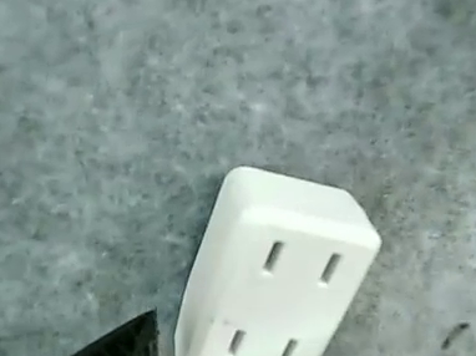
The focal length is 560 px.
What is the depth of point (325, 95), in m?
0.113
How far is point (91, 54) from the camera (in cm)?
10.4
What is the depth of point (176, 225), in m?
0.123
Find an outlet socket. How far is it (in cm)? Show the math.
Position in the image: (274, 281)
Opposite edges: (192, 266), (341, 319)
Apparent size = sqrt((341 - 192)^2 + (319 - 266)^2) = 158 px
Physical size: about 3.3 cm
Distance from the camera = focal length * physical size / apparent size = 560 * 3.3 / 158 = 11.7 cm
